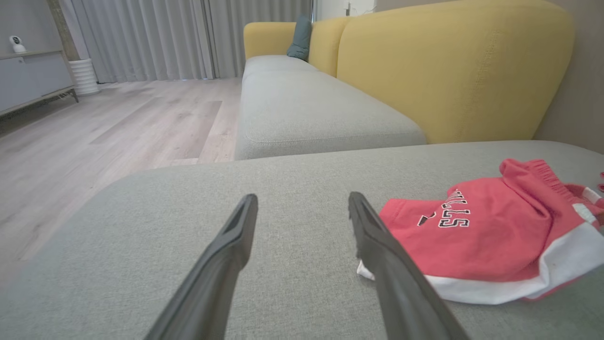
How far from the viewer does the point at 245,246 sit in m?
0.084

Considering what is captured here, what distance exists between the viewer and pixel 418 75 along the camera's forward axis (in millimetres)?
748

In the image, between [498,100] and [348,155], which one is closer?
[348,155]

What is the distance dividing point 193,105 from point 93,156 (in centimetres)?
106.2

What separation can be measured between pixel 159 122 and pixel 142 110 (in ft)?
1.523

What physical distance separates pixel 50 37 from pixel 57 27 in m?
0.129

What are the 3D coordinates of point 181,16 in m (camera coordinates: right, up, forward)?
(-1.552, 2.111, 2.893)

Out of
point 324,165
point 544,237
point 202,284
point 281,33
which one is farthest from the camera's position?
point 281,33

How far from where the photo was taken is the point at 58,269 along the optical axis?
231 mm

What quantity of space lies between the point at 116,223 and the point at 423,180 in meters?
0.427

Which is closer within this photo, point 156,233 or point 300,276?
point 300,276

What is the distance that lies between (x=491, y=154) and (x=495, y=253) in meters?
0.327

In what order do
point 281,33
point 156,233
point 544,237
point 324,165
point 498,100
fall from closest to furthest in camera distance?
point 544,237 < point 156,233 < point 324,165 < point 498,100 < point 281,33

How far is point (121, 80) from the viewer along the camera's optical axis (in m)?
3.156

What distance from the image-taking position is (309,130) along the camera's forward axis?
625 mm

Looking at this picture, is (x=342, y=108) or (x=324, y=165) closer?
(x=324, y=165)

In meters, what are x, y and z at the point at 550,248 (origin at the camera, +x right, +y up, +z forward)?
(0.203, -0.056, 0.177)

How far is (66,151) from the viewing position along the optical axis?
4.248 ft

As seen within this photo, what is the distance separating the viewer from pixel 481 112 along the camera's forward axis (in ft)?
1.962

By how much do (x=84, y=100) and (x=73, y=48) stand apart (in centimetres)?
63.0

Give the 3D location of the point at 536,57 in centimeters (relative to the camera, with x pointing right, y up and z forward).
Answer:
(57.4, 30.1, 53.0)

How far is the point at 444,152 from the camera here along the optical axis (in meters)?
0.444

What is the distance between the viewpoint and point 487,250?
0.652 feet
